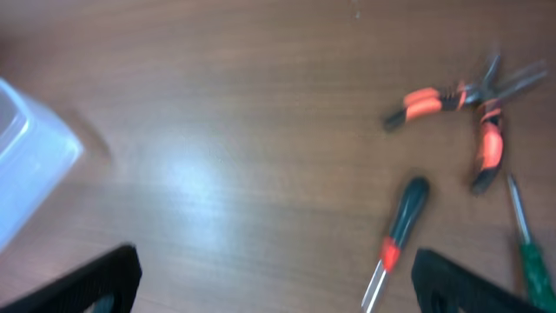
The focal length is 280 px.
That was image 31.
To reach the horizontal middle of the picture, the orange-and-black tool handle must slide left.
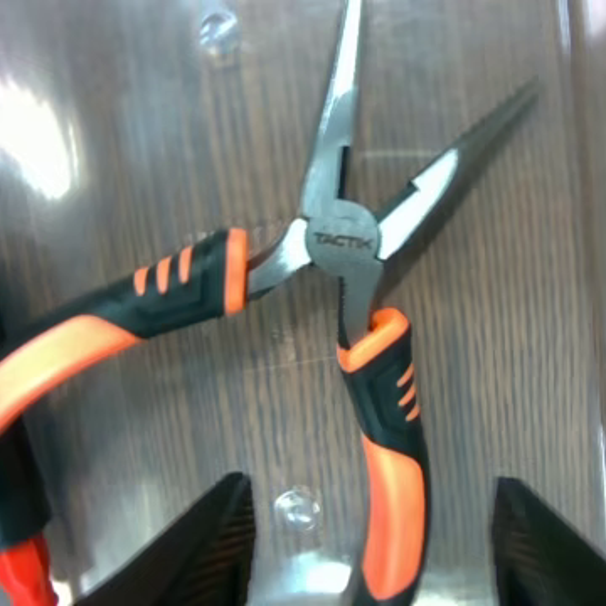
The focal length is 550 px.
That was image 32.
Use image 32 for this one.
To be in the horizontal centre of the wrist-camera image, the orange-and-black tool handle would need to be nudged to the right.
